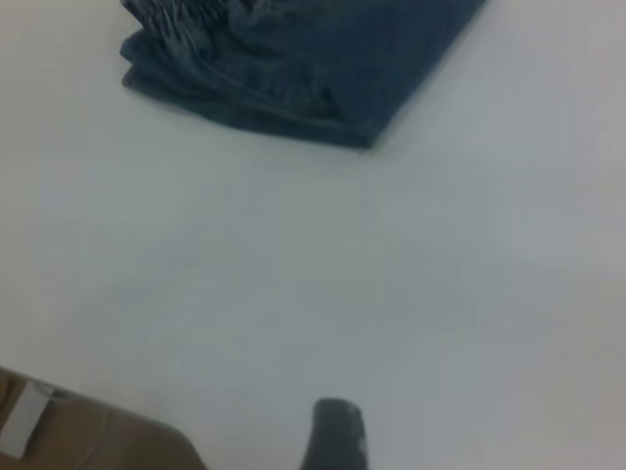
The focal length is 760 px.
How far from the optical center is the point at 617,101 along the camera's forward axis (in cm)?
60.0

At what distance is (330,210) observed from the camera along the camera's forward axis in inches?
23.54

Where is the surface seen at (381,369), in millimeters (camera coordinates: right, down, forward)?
(48, 93, 530)

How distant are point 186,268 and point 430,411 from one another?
21.8cm

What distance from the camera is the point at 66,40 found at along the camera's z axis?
0.739 m

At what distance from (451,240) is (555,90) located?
154 millimetres

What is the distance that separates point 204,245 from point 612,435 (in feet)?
1.048

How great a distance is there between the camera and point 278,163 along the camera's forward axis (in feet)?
2.063

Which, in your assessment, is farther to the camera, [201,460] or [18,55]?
[18,55]

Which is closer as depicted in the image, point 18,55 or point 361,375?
point 361,375

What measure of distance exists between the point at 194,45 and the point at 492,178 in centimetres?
27.0

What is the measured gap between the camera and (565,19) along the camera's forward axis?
2.123 feet

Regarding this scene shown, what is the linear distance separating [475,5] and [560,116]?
12.7 cm

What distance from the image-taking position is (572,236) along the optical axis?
1.811ft

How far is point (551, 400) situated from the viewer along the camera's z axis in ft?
1.641

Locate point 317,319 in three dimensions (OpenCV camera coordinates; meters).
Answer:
(0.004, 0.062, 0.556)

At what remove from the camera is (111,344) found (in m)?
0.577

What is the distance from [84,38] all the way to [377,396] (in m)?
0.457

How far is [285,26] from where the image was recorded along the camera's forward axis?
0.661 meters

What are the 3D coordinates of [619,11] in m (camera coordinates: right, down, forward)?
(0.248, -0.181, 0.641)
